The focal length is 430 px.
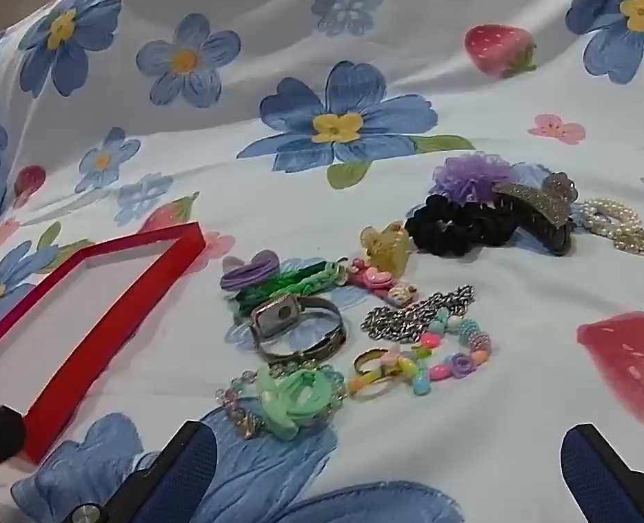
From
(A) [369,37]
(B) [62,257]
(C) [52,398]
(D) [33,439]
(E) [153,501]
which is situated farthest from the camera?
(A) [369,37]

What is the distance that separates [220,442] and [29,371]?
248mm

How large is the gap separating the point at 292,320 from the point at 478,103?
18.02 inches

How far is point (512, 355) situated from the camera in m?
0.205

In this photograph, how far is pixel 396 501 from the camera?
5.97 inches

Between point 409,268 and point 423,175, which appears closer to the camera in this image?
point 409,268

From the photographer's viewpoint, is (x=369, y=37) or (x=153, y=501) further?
(x=369, y=37)

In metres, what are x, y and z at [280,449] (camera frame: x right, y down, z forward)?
(-0.021, 0.088, 0.186)

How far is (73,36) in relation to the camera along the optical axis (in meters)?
0.605

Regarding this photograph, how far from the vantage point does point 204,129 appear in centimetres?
66.6

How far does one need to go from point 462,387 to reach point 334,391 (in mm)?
68

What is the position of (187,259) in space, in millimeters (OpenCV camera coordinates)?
(-132, -4, 401)

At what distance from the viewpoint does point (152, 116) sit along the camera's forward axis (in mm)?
665

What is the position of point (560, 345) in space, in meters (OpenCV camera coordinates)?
(0.128, 0.044, 0.201)

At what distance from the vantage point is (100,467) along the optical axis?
0.176m

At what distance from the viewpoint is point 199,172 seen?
59.2 centimetres

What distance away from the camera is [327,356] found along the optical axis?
0.251 m

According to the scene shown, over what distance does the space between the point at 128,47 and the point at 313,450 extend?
719 millimetres

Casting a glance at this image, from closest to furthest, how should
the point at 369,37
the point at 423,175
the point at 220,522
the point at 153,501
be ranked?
the point at 153,501
the point at 220,522
the point at 423,175
the point at 369,37

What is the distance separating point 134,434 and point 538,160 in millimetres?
470

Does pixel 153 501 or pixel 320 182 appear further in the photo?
pixel 320 182

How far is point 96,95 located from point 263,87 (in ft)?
1.050

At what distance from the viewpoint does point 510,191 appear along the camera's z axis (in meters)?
0.326
